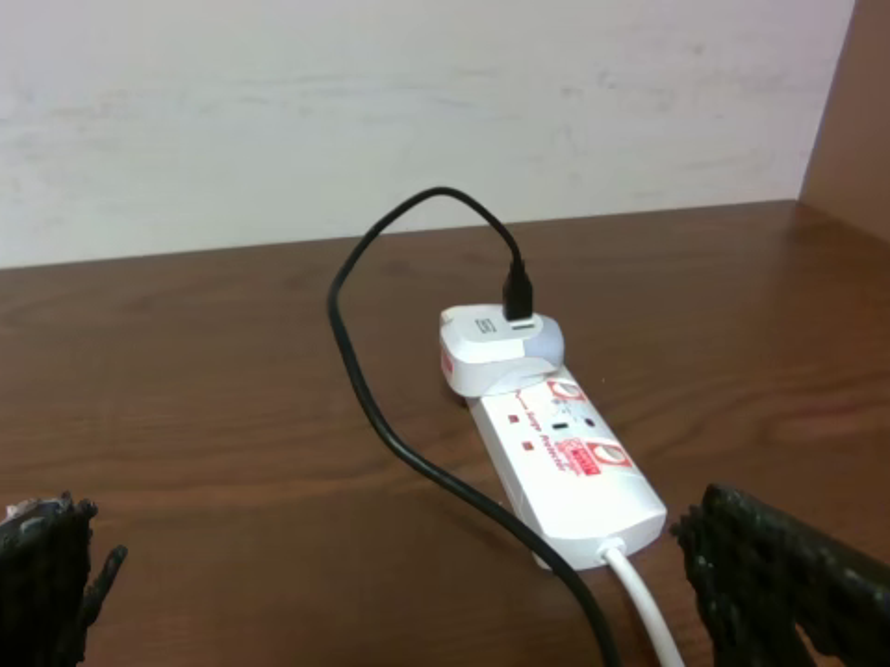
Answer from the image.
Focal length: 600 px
the white adapter at (497, 347) camera range:
33.9 centimetres.
the white adapter at (497, 347) lateral side:
Right.
